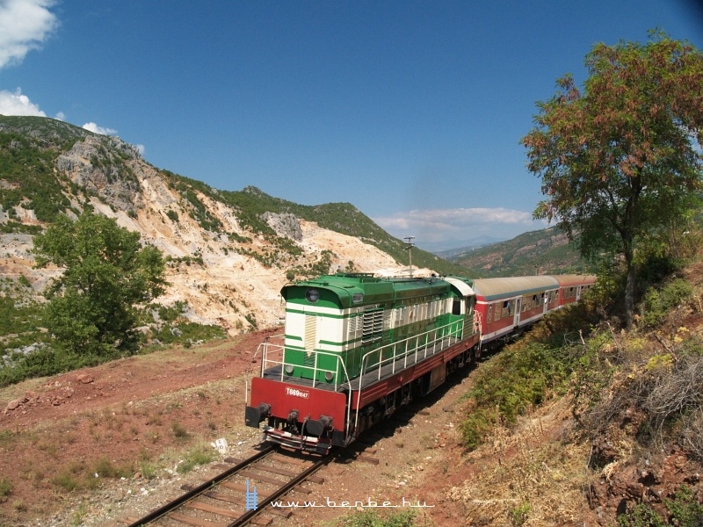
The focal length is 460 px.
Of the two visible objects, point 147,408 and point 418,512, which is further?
point 147,408

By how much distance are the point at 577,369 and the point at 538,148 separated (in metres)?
6.20

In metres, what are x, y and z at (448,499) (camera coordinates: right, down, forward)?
(1.69, 4.11, 8.08)

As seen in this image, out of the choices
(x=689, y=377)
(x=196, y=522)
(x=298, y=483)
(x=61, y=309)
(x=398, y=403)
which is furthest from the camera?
(x=61, y=309)

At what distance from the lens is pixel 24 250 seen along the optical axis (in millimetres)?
36062

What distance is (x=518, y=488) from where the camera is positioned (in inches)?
283

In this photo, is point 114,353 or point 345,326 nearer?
point 345,326

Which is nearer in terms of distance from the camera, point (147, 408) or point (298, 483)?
point (298, 483)

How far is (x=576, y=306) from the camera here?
21109 millimetres

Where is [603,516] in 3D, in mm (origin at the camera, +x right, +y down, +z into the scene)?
(3143, 3165, 5789)

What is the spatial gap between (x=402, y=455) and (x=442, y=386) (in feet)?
20.5

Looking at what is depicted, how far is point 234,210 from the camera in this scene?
69.6m

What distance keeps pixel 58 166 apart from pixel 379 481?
53.1 m

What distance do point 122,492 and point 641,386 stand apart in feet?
29.5

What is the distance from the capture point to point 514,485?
732cm

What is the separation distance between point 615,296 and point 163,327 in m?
28.7

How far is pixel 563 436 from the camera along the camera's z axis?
26.2 feet

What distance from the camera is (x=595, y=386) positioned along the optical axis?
8.11 m

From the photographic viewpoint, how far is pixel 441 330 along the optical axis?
53.3 feet

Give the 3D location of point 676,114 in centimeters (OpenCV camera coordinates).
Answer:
(800, -367, 1143)

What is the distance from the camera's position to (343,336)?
10531mm

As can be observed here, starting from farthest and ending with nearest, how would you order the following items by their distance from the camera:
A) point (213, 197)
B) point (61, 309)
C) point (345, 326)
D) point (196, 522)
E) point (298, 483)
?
point (213, 197) → point (61, 309) → point (345, 326) → point (298, 483) → point (196, 522)

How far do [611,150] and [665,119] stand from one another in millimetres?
1435
